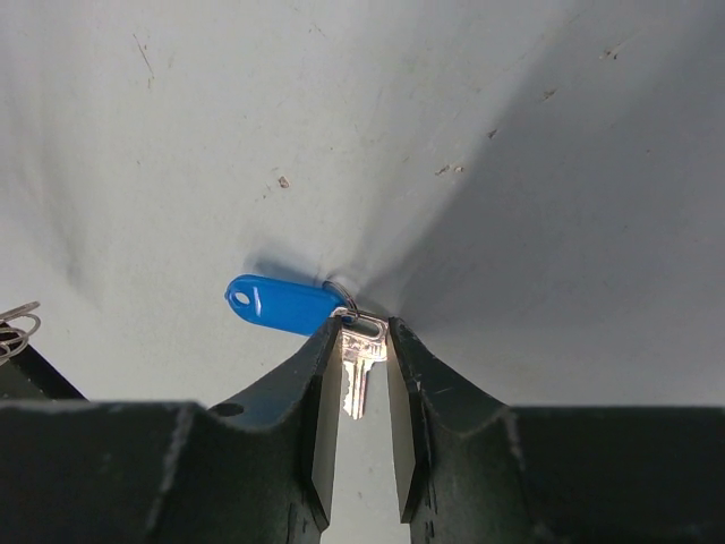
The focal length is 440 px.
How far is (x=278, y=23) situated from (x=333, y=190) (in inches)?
2.06

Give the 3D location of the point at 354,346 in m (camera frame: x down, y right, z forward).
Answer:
(0.026, -0.005, 0.164)

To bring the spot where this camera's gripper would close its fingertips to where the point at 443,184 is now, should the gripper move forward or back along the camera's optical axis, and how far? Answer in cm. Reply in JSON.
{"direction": "back", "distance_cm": 2.1}

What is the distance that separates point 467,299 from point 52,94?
0.652 feet

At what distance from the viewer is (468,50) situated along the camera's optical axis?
0.111 m

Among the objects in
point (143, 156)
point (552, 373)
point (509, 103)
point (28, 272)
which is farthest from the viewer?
point (28, 272)

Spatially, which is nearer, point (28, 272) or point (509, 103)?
point (509, 103)

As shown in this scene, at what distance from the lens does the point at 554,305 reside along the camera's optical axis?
5.03 inches

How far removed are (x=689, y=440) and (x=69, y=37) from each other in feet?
0.746

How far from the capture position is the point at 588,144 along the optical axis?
0.353 feet

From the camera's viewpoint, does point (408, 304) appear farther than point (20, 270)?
No

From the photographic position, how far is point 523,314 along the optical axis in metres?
0.133

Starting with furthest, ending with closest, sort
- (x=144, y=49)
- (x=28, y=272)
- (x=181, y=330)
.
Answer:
(x=28, y=272)
(x=181, y=330)
(x=144, y=49)

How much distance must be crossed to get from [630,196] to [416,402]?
0.075 metres

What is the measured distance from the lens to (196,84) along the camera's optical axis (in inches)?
6.08

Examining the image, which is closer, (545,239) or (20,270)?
(545,239)

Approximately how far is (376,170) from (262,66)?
50mm

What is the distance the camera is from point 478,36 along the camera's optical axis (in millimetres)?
109

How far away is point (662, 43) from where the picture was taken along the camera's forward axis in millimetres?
94

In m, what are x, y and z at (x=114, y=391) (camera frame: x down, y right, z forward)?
(0.076, -0.165, 0.287)

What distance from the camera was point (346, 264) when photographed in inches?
6.16

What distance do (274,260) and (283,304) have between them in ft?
0.059

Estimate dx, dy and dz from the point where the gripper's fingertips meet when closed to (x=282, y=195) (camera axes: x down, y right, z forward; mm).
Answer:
(-45, -29, 7)

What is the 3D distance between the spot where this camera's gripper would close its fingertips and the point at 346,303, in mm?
14

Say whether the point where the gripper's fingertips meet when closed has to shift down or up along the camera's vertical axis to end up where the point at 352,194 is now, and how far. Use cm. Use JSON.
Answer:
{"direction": "up", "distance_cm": 4.3}

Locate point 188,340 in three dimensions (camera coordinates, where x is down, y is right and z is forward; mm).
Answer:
(33, -90, 221)

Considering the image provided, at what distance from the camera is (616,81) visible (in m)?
0.100
